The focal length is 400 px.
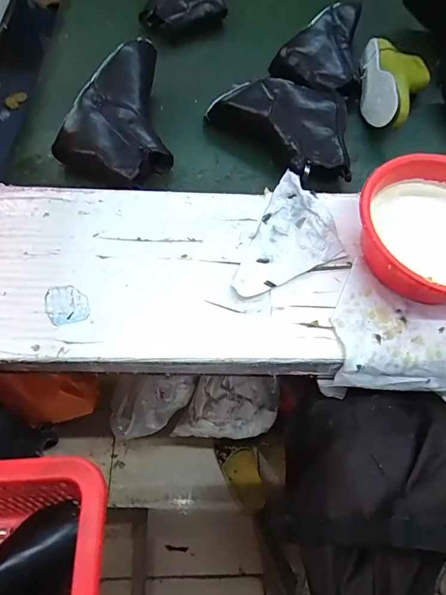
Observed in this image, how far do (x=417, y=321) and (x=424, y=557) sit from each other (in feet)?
0.777

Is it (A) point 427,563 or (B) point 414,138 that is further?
(B) point 414,138

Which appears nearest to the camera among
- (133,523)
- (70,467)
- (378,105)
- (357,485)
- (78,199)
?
(70,467)

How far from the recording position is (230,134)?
2.055 feet

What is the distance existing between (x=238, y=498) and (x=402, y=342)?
76.2 centimetres

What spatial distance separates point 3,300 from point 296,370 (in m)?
0.346

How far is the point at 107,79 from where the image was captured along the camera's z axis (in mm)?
584

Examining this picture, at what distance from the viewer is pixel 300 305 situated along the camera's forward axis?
0.471 m

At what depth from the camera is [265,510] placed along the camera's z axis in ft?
3.355

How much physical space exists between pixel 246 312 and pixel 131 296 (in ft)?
0.443

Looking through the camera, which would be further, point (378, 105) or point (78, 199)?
point (378, 105)

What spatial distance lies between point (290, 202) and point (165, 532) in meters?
0.893

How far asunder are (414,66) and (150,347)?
72.0 centimetres

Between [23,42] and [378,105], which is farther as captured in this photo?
[23,42]

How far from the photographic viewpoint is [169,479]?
3.475ft

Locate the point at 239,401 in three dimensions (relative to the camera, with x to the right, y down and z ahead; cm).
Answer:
(3.3, 20.7, 79.4)

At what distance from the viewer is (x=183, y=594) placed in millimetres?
954

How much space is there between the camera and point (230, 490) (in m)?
1.037

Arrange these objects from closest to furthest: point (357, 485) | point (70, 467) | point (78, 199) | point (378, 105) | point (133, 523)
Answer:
point (70, 467) → point (357, 485) → point (78, 199) → point (378, 105) → point (133, 523)

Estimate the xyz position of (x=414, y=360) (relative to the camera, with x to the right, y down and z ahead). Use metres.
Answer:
(0.215, 0.070, 0.447)

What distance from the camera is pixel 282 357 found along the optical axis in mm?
442

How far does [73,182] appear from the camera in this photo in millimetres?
585

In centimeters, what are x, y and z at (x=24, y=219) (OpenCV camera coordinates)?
(-24.9, -9.8, 49.8)
